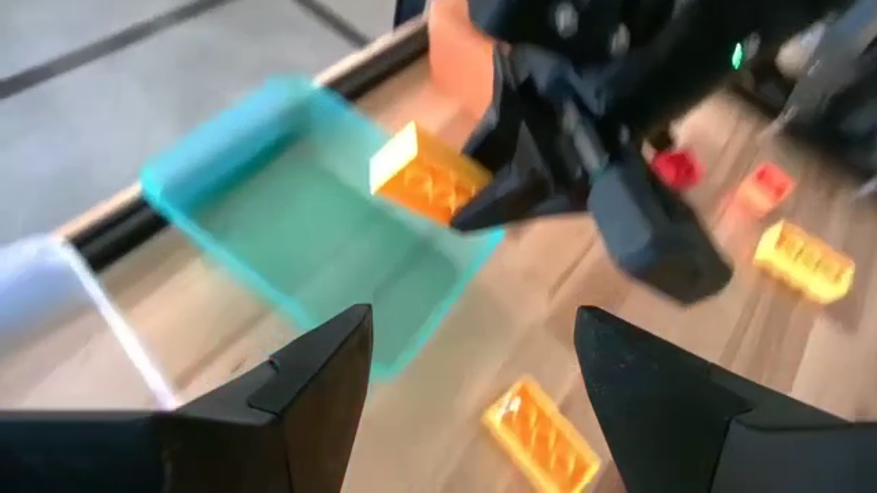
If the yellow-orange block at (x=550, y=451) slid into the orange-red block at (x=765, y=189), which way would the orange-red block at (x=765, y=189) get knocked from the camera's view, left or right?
Right

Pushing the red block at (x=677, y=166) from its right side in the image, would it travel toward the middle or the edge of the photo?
The middle

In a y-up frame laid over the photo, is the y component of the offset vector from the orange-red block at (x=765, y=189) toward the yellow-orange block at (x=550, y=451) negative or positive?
Negative

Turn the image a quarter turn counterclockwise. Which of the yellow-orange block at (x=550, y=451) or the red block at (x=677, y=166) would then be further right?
The yellow-orange block

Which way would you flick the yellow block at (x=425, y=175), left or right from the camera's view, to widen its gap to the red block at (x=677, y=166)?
Left

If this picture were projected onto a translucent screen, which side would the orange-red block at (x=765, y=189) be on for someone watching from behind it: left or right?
Left

